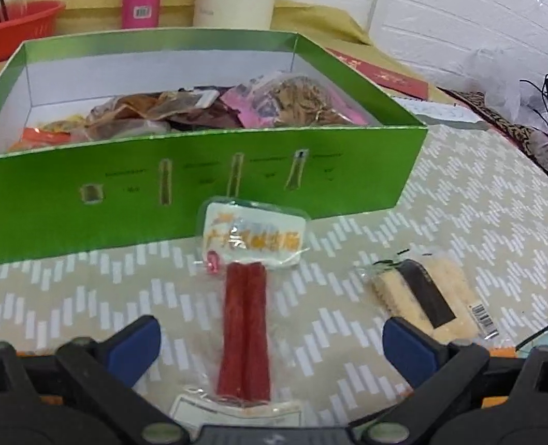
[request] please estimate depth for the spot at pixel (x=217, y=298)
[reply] That's 19.1cm.
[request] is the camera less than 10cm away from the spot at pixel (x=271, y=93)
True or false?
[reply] false
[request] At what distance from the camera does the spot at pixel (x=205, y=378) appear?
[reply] 15.7cm from the camera.
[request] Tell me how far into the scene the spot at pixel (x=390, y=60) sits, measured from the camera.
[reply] Approximately 64.0cm.
